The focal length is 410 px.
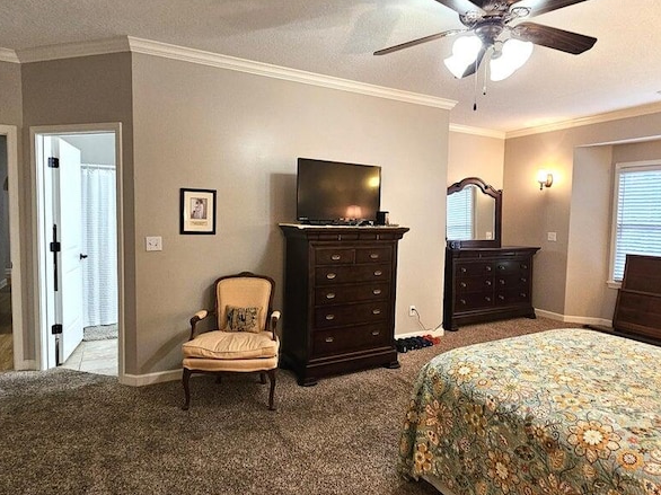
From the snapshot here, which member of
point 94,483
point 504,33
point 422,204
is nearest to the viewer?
point 94,483

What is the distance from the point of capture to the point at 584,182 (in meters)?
5.36

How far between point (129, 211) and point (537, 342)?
309cm

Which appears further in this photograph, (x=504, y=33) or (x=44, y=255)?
(x=44, y=255)

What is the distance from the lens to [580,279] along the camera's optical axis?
17.9 ft

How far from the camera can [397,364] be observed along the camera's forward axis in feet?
12.8

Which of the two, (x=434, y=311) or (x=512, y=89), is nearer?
(x=512, y=89)

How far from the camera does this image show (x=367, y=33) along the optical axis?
289 centimetres

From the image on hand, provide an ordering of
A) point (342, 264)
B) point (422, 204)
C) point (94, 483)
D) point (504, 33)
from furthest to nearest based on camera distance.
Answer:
point (422, 204) → point (342, 264) → point (504, 33) → point (94, 483)

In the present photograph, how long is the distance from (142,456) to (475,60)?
9.80ft

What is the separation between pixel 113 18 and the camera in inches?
111

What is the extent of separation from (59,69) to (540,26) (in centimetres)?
360

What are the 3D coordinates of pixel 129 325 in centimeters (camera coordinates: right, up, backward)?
(-165, -64, -343)

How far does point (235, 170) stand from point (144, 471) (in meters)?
2.34

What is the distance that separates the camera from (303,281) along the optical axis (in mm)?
3526

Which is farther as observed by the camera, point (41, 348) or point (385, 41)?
point (41, 348)

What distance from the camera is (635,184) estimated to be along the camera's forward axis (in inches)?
201

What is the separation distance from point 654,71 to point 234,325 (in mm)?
4191

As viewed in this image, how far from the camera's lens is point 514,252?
552cm

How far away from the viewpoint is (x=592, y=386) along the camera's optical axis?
178 centimetres

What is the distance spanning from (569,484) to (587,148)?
5090 mm

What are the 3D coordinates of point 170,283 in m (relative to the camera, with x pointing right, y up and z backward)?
(-1.34, -0.30, -3.48)

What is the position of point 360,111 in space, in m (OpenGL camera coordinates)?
(0.31, 1.39, -4.18)
